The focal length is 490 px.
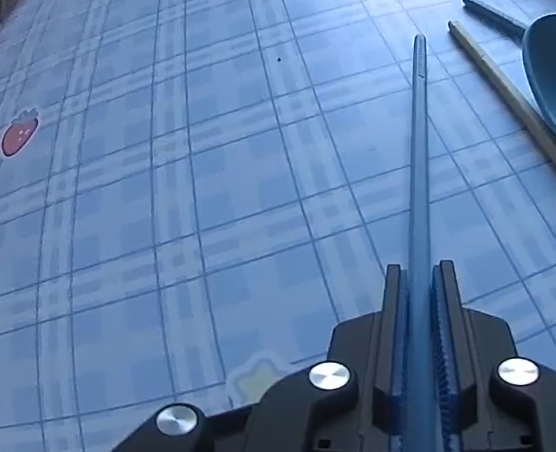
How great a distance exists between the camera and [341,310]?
0.432ft

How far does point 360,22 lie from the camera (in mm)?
199

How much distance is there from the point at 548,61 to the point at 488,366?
118 millimetres

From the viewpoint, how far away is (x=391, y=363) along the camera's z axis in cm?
8.4

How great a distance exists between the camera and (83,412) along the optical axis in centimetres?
13.4

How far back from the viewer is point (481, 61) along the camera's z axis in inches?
6.60

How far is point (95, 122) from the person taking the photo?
20.3 cm

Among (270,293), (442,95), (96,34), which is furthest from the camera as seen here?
(96,34)

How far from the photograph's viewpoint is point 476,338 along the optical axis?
3.38 inches

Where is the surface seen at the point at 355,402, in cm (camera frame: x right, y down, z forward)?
(1.2, 3.0, 7.8)

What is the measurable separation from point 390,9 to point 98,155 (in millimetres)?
143

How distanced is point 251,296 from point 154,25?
167 millimetres

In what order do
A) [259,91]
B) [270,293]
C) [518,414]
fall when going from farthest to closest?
[259,91], [270,293], [518,414]

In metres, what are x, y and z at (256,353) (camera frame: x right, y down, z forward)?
(-0.007, 0.035, 0.131)

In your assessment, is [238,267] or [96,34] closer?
[238,267]

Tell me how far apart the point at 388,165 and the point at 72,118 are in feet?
0.48

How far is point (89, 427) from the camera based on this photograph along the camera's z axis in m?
0.13

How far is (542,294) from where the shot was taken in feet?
0.39

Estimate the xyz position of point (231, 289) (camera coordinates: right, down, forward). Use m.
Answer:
(-0.014, 0.019, 0.144)

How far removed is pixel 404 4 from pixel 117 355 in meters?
0.19

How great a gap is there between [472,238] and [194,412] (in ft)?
0.31

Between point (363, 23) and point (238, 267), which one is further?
point (363, 23)

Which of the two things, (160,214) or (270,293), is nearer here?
(270,293)
